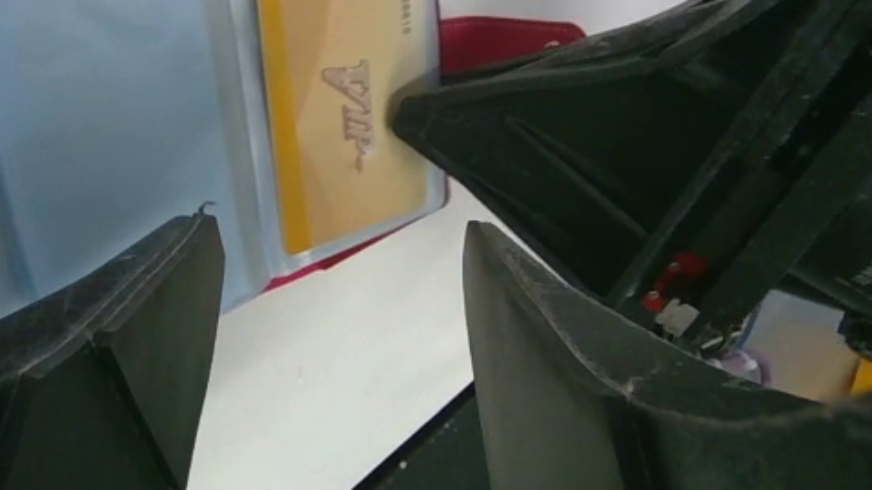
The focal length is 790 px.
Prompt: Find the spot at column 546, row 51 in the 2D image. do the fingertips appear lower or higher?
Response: lower

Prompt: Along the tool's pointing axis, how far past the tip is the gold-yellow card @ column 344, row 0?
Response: about 8.5 centimetres

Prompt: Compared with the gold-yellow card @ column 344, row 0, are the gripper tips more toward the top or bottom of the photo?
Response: bottom

